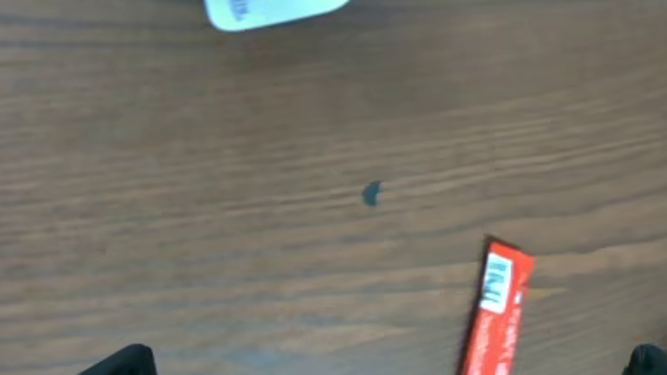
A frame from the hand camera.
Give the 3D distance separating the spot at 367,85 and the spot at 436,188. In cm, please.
7.8 centimetres

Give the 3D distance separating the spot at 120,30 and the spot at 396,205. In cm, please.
19.3 centimetres

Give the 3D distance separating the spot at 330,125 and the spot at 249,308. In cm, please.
11.7 centimetres

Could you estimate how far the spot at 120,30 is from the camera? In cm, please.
34.1 centimetres

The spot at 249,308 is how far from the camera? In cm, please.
32.3 centimetres

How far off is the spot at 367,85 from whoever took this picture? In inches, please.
13.9 inches

